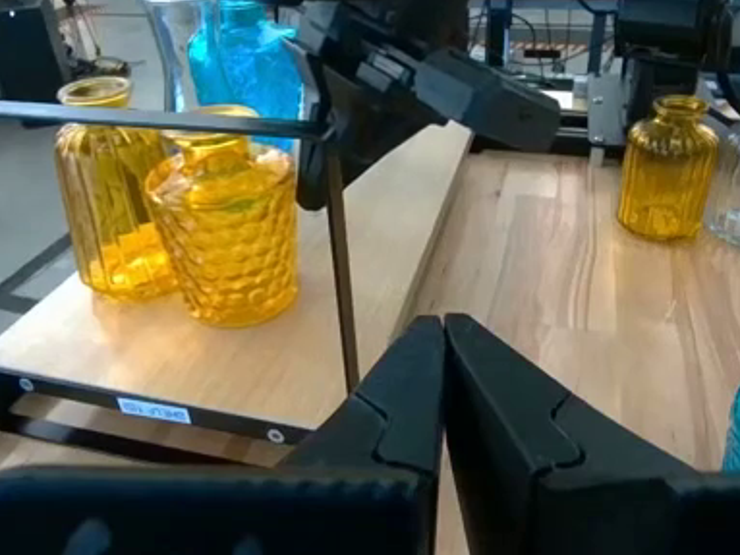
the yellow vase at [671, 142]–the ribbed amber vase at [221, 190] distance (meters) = 0.312
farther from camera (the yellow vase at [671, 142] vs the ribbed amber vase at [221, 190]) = yellow vase
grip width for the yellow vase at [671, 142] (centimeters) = 6.0
